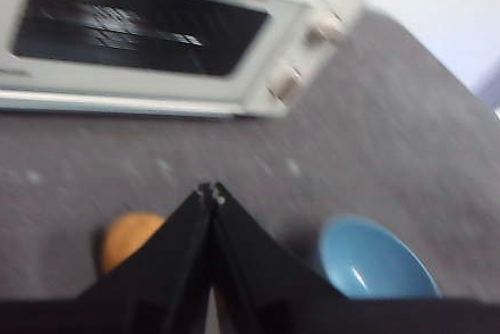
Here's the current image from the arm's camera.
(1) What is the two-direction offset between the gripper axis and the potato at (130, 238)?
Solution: To center the potato at (130, 238) on the tool axis, the gripper moves 5.6 centimetres left and 14.6 centimetres down.
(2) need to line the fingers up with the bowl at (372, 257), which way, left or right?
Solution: The bowl at (372, 257) is positioned to the gripper's right.
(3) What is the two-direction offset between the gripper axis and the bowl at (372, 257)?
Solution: The sideways and vertical offset from the gripper's axis to the bowl at (372, 257) is 15.2 centimetres right and 24.1 centimetres down.
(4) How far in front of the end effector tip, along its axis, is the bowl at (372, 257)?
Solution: Ignoring sideways offset, the bowl at (372, 257) is ahead of the fingertips along the gripper's pointing direction by 29.8 centimetres.
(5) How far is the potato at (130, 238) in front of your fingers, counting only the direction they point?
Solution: Projected onto the approach axis, the distance from the fingertips to the potato at (130, 238) comes to 19.5 centimetres.
